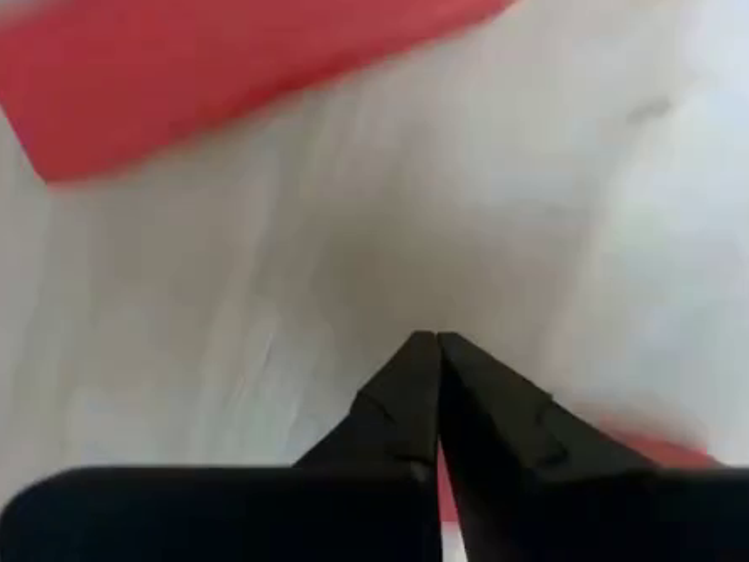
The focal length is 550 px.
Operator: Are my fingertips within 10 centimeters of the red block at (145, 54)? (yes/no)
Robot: Yes
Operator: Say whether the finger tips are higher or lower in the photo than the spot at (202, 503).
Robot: Higher
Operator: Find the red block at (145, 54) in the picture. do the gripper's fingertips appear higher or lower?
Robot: Lower
